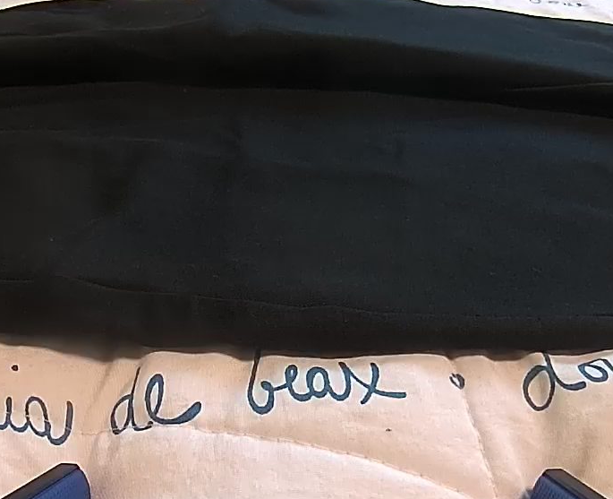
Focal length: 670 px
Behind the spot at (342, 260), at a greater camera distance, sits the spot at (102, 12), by 18.3 cm.
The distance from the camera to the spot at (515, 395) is 17.8 cm.
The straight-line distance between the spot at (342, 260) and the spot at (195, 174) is 7.8 cm.
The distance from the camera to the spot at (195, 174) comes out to 26.4 cm.
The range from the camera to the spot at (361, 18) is 38.1 cm.
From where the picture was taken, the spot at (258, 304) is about 20.3 cm away.
